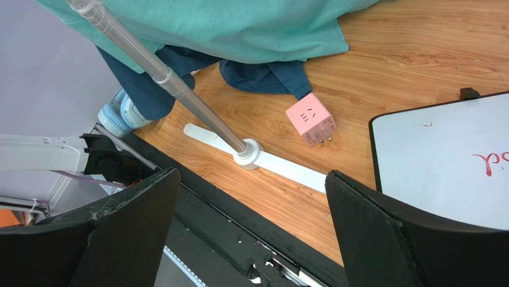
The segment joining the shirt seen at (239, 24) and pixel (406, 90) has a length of 0.297 m.
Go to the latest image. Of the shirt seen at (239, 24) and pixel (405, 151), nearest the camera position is pixel (405, 151).
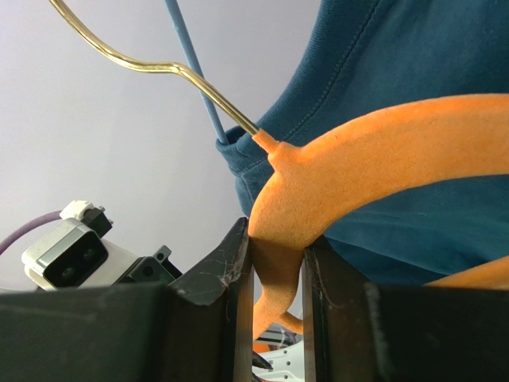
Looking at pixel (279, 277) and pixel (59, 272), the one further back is pixel (59, 272).
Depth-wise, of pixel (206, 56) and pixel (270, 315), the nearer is pixel (270, 315).
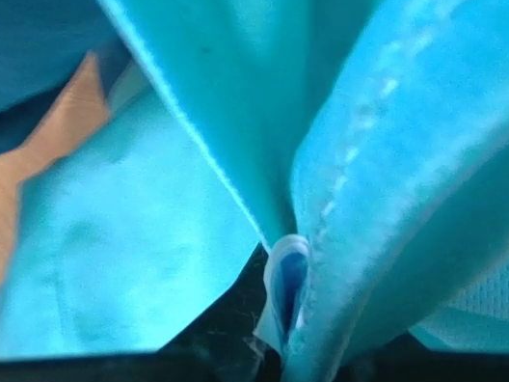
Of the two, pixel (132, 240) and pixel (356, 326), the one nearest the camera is pixel (356, 326).
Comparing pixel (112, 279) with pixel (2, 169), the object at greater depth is pixel (2, 169).
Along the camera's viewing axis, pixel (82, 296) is 0.225 m out.
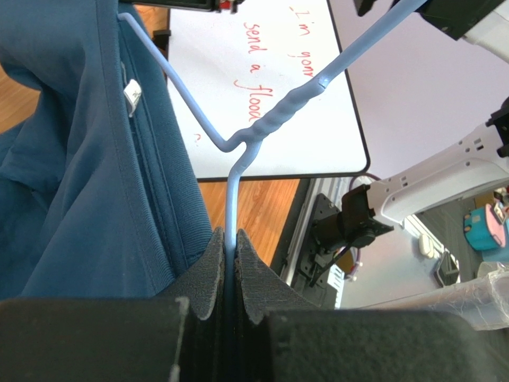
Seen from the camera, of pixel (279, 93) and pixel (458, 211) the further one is pixel (458, 211).
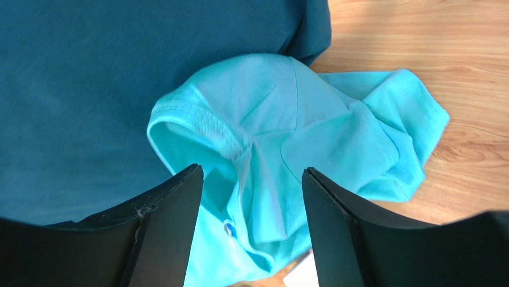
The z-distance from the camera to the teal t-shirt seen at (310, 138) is 0.255 m.
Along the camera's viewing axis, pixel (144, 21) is 0.131 m out.
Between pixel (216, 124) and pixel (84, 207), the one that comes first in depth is pixel (216, 124).
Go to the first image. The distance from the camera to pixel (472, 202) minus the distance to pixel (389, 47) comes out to -0.242 m.
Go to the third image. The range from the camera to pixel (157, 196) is 0.222 m.
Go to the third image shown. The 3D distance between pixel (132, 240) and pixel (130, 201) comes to 0.014 m.
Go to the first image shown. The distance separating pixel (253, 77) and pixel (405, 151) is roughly 0.349 m.
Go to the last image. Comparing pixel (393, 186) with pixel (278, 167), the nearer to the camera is pixel (278, 167).
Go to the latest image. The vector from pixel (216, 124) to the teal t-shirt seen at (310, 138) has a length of 0.136 m.
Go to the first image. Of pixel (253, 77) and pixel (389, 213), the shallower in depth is pixel (389, 213).
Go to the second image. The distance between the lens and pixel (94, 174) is 0.666 m.
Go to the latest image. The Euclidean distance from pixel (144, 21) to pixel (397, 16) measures 0.313 m.
